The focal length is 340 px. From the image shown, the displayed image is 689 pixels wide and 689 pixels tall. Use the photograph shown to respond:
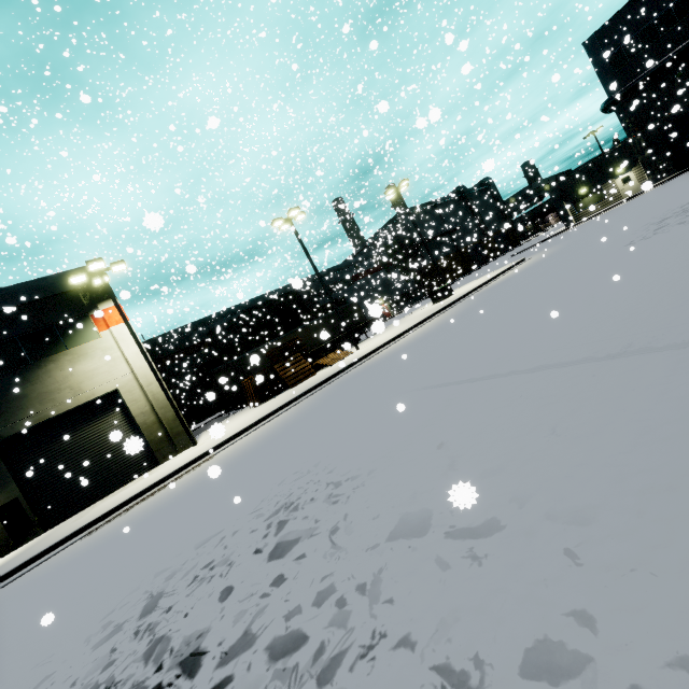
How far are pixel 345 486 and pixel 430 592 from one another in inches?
93.9

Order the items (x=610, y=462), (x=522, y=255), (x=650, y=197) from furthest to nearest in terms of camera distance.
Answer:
(x=522, y=255) → (x=650, y=197) → (x=610, y=462)

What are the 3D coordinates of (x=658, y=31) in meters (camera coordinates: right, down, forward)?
(26.50, -26.41, 29.09)

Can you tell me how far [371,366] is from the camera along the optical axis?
14.3 metres

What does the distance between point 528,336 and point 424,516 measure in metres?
5.18

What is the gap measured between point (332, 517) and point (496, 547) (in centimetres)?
209

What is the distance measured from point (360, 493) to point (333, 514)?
40cm

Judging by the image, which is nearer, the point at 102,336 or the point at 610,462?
the point at 610,462

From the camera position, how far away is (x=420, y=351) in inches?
467

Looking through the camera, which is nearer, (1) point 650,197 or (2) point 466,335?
(2) point 466,335

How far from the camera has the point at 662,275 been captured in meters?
6.41

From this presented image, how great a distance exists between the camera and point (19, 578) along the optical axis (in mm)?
9688

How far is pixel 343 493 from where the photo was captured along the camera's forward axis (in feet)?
14.7

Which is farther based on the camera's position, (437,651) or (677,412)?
(677,412)

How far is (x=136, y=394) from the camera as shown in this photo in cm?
1802

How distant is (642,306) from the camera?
5434mm

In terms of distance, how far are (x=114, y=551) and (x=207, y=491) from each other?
2.07 metres

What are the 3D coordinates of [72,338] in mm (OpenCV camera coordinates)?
(-13685, -298, 17344)

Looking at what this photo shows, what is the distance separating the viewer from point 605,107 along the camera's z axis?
1286 inches

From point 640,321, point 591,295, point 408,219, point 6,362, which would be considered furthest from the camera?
point 408,219

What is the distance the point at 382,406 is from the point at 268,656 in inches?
208

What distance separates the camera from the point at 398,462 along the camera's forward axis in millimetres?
4523

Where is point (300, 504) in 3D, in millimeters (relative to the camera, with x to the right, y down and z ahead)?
(-611, 2241, 4828)
